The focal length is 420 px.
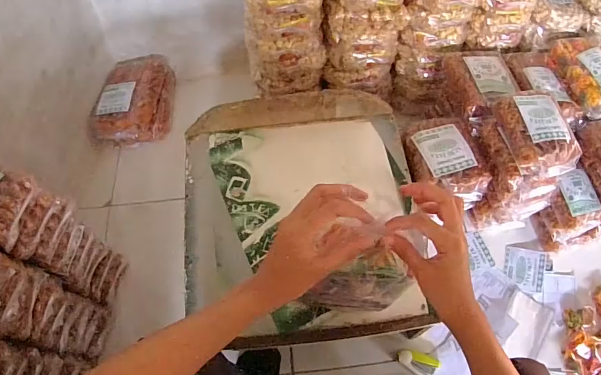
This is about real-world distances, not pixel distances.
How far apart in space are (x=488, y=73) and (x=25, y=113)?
95.0cm

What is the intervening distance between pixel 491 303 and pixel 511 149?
313mm

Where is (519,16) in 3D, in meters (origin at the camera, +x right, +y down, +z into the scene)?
(0.485, -0.367, 0.768)

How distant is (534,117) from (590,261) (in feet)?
1.372

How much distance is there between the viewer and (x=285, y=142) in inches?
29.91

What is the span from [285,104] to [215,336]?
0.490m

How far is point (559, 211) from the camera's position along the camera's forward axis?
74.9 centimetres

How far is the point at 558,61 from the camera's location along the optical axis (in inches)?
31.08

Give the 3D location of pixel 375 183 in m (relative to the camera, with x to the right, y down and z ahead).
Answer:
(0.129, -0.007, 0.712)

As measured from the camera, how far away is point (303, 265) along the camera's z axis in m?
0.382

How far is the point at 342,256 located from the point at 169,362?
0.183 metres

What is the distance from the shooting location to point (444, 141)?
74.0 cm

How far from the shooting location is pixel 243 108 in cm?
74.6

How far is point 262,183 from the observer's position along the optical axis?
28.47 inches

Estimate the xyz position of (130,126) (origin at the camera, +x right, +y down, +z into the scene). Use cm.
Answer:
(-40.6, -14.6, 93.7)

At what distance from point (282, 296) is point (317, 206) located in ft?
0.296

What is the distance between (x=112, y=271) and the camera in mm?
767

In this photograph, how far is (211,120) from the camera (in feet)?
2.464
